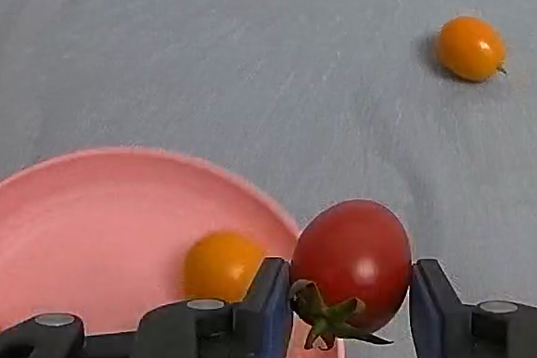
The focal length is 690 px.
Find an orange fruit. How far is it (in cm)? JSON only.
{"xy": [469, 48], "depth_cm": 40.2}
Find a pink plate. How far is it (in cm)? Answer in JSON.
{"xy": [31, 230], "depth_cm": 30.5}
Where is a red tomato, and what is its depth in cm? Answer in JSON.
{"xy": [353, 265], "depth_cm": 14.4}
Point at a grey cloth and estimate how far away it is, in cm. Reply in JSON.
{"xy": [206, 64], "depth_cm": 40.2}
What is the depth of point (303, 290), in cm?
14.5
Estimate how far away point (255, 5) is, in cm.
43.8
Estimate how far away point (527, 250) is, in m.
0.34
